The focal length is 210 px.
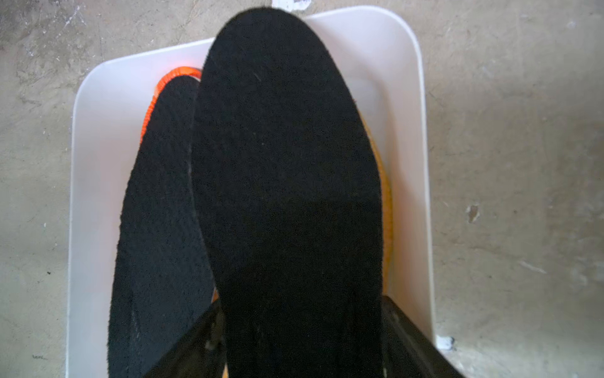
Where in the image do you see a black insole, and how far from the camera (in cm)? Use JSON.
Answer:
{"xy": [284, 163], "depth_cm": 8.4}

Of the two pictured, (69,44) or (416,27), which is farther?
(69,44)

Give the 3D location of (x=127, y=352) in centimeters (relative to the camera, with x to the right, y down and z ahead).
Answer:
(-9.9, 8.7, 12.1)

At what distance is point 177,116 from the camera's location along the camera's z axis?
116 millimetres

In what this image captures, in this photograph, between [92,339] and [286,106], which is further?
[92,339]

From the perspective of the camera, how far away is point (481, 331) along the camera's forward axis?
0.112 m

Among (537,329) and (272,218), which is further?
(537,329)

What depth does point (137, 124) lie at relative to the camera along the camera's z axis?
0.138 m

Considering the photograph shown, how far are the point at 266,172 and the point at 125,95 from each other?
4.56 inches

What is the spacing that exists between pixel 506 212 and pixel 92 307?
0.769 ft

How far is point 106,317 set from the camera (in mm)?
124

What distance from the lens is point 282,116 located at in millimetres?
85

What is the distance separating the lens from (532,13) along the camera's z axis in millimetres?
114

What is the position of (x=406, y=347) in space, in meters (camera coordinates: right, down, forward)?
(0.034, 0.048, 0.069)

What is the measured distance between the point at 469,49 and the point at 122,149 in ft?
0.703

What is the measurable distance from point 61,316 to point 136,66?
7.79 inches

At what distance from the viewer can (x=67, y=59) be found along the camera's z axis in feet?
0.606

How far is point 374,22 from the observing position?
98 mm

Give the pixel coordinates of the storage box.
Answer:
(415, 130)
